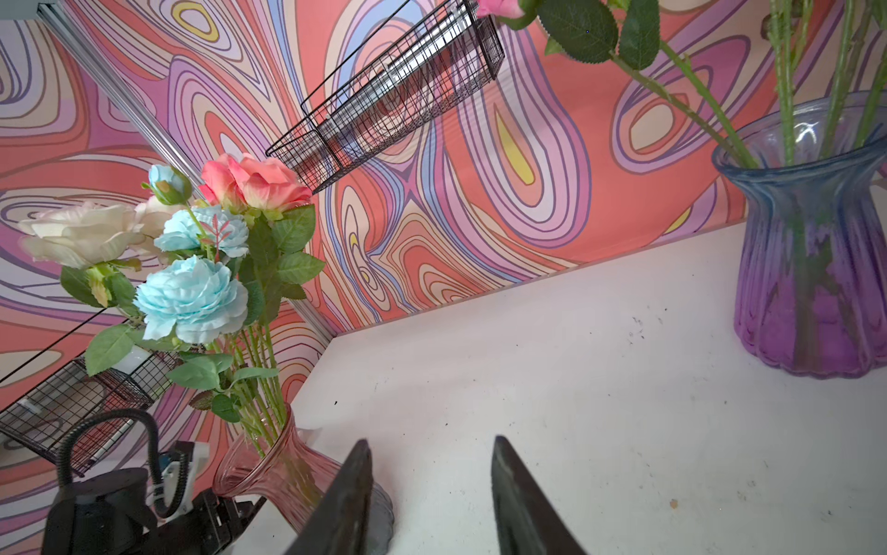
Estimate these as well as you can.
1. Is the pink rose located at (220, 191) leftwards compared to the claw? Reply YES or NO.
YES.
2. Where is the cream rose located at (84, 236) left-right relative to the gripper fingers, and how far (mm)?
273 mm left.
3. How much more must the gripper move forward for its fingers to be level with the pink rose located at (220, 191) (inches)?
11 in.
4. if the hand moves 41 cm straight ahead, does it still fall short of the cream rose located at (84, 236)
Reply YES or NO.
NO.
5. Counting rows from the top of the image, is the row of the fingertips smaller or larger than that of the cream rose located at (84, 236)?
Larger.
